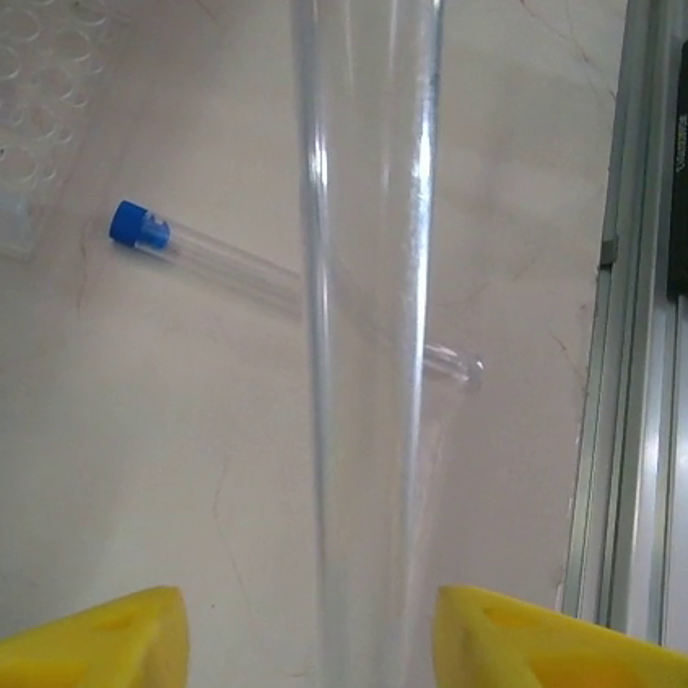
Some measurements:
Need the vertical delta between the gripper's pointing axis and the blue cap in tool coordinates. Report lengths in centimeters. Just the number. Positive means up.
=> 2.1
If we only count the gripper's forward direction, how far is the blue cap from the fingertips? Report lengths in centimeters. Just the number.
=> 17.3
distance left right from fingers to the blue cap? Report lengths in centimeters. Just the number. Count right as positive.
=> -6.5
